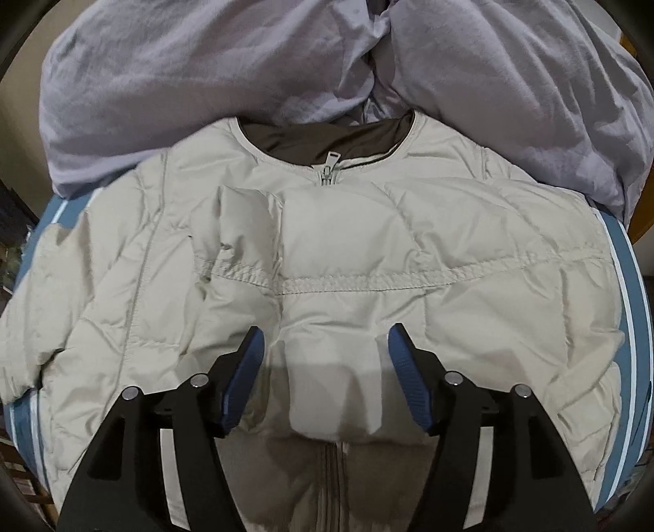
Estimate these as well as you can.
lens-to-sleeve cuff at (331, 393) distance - 110mm
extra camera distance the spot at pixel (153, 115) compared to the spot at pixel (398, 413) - 99mm
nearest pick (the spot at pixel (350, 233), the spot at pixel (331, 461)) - the spot at pixel (331, 461)
